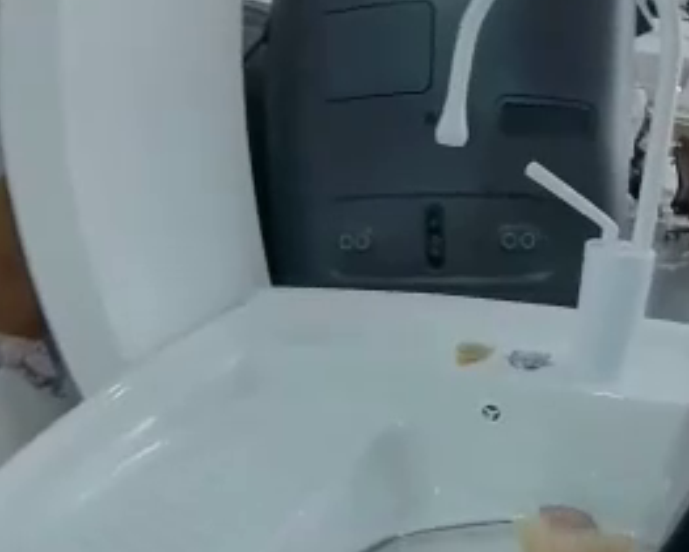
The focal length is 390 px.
Q1. Of the spot at <603, 74> and the spot at <234, 511>, which one is farther from the camera?
A1. spot at <603, 74>

Q2. Of the spot at <533, 132> and the spot at <339, 508>, which one is farther from the camera?
A2. spot at <533, 132>

Q3. Of the spot at <559, 469> and the spot at <347, 296>, which one is farther from the camera?
A3. spot at <347, 296>

Q4. how far the spot at <533, 132> from the spot at <339, 508>
(Unit: cm) Just the number.
A4. 49.6

Q5. What depth would a depth sensor at the camera report for the spot at <281, 113>, in cm? Just the number.
A5. 64.2

Q6. Estimate the real-world distance between the spot at <603, 74> and the spot at <281, 113>. (Unit: cm) Just the number.
A6. 45.2

Q7. In the actual world, the spot at <347, 296> is how far from the spot at <559, 469>, in cm? Just the number.
A7. 32.0

